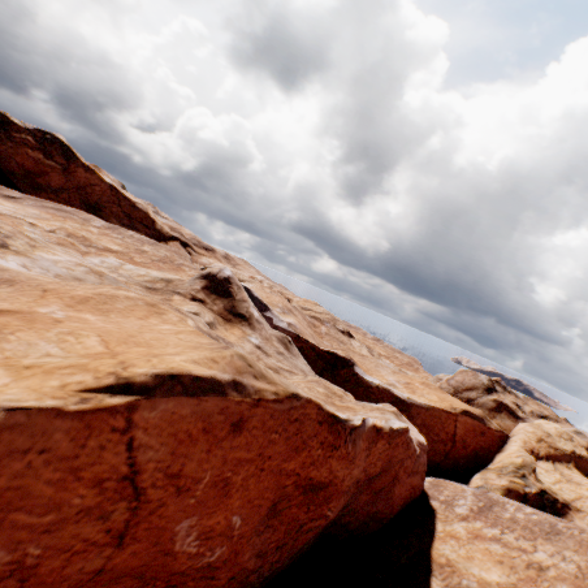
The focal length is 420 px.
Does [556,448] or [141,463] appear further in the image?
[556,448]

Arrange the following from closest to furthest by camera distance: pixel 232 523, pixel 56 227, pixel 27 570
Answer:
pixel 27 570 < pixel 232 523 < pixel 56 227

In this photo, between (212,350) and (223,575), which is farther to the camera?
(223,575)

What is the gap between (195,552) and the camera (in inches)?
376

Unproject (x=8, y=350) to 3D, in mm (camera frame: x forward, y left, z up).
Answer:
(8026, 5435, -1088)

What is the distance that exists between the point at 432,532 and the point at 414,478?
2.51 m

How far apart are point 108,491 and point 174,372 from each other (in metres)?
2.28

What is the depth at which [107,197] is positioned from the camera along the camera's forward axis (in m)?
49.1

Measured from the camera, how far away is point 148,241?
36.3 m

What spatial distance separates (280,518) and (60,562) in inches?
267

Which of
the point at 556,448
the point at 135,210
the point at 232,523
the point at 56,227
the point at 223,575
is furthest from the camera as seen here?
the point at 135,210

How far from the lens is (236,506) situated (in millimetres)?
9893

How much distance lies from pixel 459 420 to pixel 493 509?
12.4 m

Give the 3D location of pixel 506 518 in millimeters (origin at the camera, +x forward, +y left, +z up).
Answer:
(20771, -10706, -11303)

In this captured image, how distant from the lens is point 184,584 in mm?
10286

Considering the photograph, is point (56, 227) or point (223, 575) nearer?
point (223, 575)

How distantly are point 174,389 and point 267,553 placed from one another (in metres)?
8.06

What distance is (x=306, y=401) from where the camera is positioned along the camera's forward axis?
35.4 ft

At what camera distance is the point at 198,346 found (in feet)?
34.1

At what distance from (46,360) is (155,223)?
48.6 meters

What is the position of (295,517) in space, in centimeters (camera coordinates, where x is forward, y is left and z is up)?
(1341, -7, -720)

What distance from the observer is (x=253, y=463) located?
9.79m

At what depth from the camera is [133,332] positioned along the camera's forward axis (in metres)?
10.3
